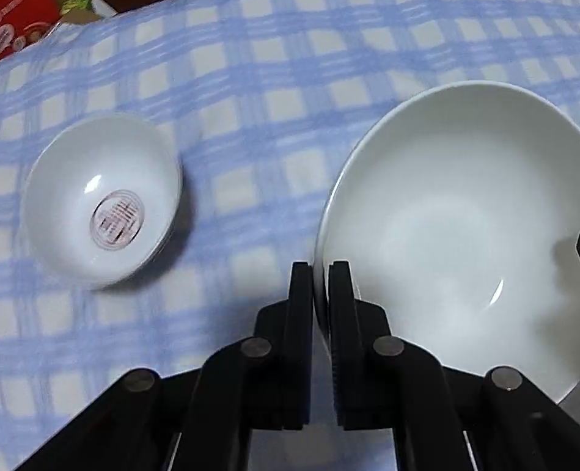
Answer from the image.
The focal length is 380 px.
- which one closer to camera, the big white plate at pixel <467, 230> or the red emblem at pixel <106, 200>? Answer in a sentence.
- Of the big white plate at pixel <467, 230> and the red emblem at pixel <106, 200>, the shallower in depth is the big white plate.
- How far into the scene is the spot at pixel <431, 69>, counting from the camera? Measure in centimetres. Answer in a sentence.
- The spot at pixel <431, 69> sits 28.5 centimetres from the camera.
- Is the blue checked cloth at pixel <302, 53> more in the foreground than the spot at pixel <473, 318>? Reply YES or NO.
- NO
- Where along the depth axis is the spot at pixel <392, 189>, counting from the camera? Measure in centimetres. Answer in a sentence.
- The z-distance from the camera to the spot at pixel <392, 189> is 15.1 centimetres.
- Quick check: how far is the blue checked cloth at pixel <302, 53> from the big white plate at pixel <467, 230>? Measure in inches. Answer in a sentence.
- A string stretched from the blue checked cloth at pixel <302, 53> to the big white plate at pixel <467, 230> would measure 7.9 inches.
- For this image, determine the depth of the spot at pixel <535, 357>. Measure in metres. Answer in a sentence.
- Looking through the camera, the spot at pixel <535, 357> is about 0.145 metres away.
